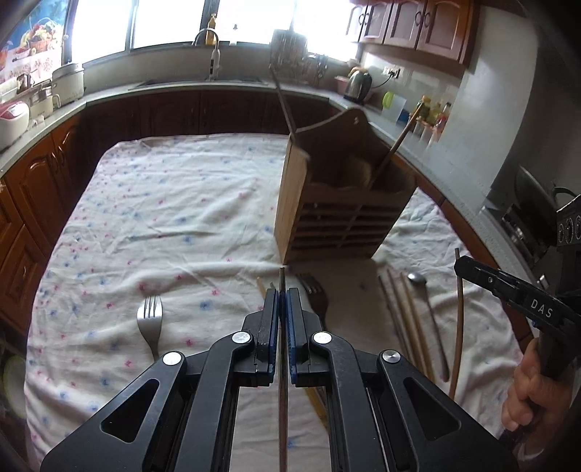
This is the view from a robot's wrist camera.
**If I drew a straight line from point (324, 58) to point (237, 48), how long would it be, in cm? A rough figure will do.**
about 62 cm

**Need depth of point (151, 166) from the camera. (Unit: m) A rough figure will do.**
about 0.38 m

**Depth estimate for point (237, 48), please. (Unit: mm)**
about 1145 mm

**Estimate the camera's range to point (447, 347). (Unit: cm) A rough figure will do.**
about 21 cm

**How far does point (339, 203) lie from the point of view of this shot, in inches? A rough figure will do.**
about 9 in

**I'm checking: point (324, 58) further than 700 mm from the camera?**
yes

